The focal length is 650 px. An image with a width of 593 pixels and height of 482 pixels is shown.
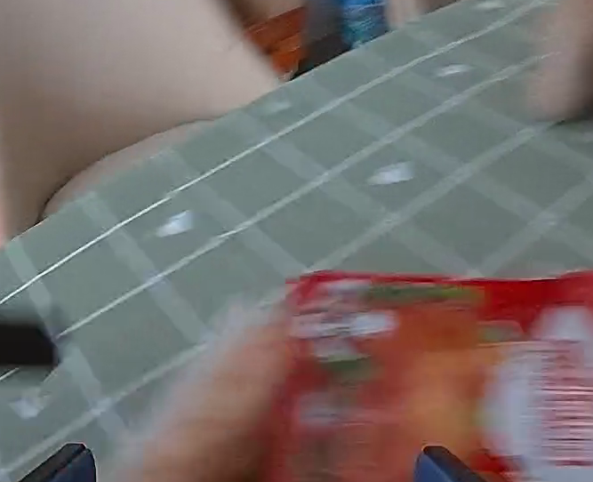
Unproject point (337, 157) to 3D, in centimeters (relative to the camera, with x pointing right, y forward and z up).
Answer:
(2.0, 32.1, 4.0)

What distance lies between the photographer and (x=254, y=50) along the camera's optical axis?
3.365 feet

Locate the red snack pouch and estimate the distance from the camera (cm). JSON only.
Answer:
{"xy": [466, 402], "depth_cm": 17.8}

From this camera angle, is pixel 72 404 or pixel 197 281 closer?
pixel 72 404

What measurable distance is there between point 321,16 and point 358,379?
1.94 m

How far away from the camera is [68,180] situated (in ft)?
3.50

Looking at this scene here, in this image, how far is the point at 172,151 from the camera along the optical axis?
13.91 inches

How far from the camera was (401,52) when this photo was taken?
1.292ft

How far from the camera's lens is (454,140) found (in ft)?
1.03

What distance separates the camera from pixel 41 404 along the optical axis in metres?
0.24

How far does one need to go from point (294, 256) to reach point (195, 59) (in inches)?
32.25

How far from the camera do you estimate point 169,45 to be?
100.7 centimetres

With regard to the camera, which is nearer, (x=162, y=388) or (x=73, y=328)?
(x=162, y=388)

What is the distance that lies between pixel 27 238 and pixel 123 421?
0.14 metres

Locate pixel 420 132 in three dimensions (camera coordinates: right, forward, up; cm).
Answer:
(6.2, 32.5, 5.4)

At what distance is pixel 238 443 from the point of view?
0.18m

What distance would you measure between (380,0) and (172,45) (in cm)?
106.0

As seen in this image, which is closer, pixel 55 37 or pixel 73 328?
pixel 73 328
